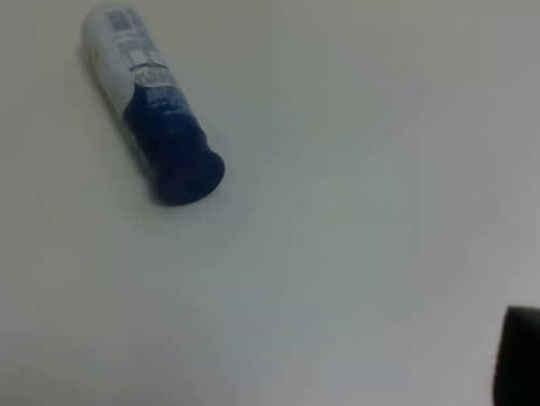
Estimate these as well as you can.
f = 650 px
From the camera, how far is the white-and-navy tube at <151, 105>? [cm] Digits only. 44.9
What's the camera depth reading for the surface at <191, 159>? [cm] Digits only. 42.8
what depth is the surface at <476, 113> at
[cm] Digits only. 50.0
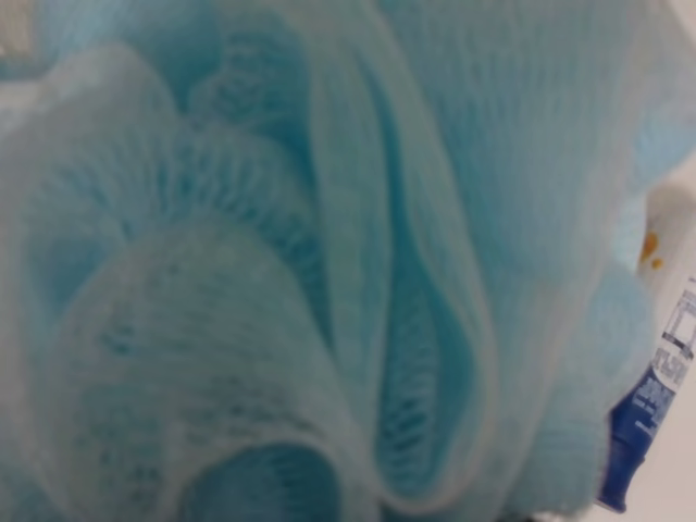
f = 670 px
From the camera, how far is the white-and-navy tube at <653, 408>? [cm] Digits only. 35.3
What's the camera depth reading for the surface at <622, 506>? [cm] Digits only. 36.2
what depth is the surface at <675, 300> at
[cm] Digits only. 36.2
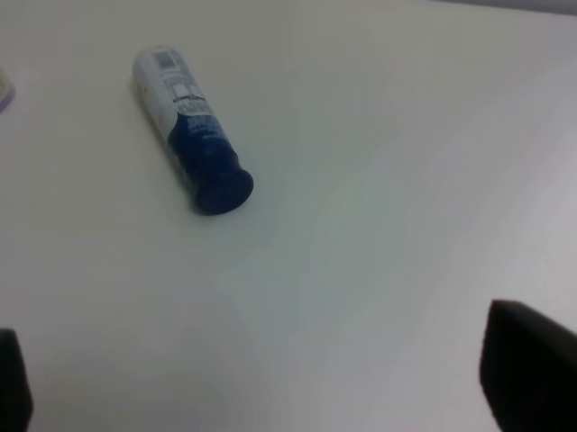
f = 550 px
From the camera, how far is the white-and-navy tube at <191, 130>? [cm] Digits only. 44.7
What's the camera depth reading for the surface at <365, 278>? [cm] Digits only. 42.2
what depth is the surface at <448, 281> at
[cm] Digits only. 42.0
